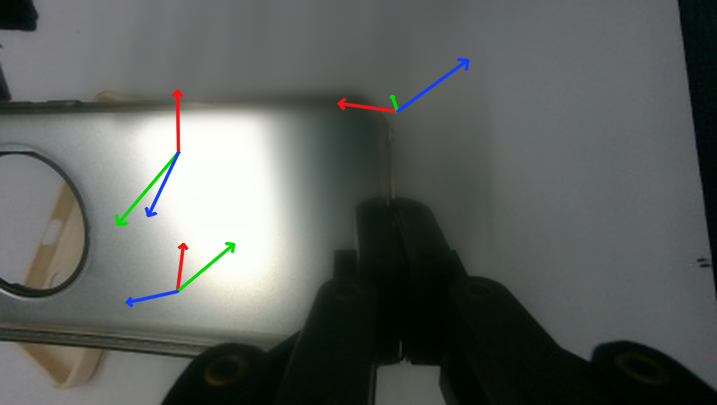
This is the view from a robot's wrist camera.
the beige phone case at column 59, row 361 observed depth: 22.0 cm.
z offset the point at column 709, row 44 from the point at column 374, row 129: 3.2 cm.
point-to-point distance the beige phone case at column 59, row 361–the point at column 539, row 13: 30.6 cm.
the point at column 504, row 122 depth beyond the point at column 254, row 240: 4.8 cm.
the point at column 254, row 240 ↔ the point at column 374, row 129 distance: 4.1 cm.
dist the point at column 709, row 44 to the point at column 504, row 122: 6.4 cm.
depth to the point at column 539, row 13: 14.7 cm.
